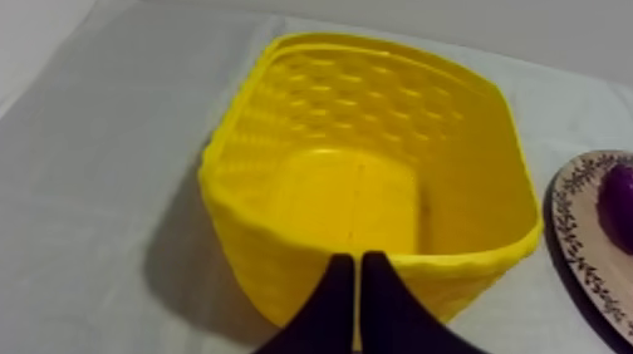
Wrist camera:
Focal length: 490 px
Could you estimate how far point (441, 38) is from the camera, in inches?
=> 26.4 inches.
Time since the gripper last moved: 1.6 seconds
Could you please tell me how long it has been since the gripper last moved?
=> 1.6 seconds
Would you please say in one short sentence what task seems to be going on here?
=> The gripper seems to be part of a pick-and-place task on a tabletop.
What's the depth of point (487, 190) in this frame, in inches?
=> 13.2 inches.
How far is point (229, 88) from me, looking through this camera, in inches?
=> 20.2 inches.
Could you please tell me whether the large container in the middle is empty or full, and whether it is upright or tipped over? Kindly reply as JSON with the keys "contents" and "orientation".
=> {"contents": "empty", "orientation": "upright"}
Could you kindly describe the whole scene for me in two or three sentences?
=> A yellow basket stands on a pale, cloth-like surface, with the dark fingers of a gripper reaching in from the bottom edge. To the right, partly out of view, is a plate with a dark patterned rim holding a purple object.
